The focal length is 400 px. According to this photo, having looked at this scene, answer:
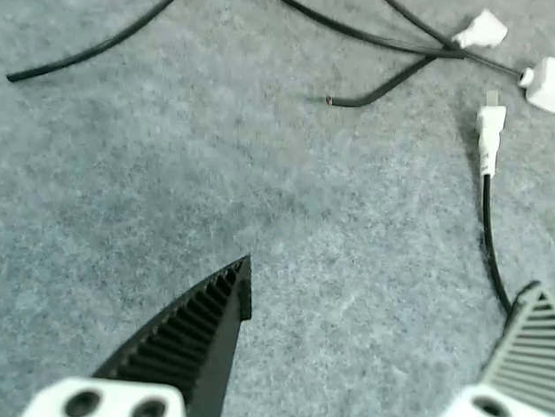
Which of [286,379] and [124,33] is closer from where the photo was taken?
[286,379]

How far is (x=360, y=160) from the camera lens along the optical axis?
22.5cm

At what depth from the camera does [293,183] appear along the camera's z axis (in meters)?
0.212

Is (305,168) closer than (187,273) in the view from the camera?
No

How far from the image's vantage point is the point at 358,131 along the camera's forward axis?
23.3 centimetres

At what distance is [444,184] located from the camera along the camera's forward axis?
0.227m

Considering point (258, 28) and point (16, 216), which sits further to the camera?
point (258, 28)

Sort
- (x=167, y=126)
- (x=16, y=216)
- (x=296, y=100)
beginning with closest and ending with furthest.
(x=16, y=216) < (x=167, y=126) < (x=296, y=100)

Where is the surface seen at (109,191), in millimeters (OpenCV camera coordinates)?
(-81, -8, 195)

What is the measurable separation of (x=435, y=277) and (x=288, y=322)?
0.263 feet

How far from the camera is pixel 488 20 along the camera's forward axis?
27.0 centimetres

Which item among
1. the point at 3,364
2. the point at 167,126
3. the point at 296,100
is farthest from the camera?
the point at 296,100

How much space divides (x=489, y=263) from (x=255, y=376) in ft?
0.440

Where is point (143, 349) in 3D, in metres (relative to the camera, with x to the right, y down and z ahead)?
(-0.029, 0.031, 0.088)

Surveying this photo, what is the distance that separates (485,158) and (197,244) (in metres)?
0.165

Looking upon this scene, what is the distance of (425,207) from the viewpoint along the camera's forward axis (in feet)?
0.720

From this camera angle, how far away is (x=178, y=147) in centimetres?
21.0

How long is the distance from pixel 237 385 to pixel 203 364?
9.1 centimetres

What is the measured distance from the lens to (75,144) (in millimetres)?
201

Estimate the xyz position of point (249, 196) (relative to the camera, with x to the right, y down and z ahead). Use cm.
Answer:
(-1.5, -0.6, 20.5)

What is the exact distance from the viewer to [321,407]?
6.77 inches

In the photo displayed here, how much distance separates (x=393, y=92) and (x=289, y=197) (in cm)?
10.1

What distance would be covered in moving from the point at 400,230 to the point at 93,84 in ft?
0.594
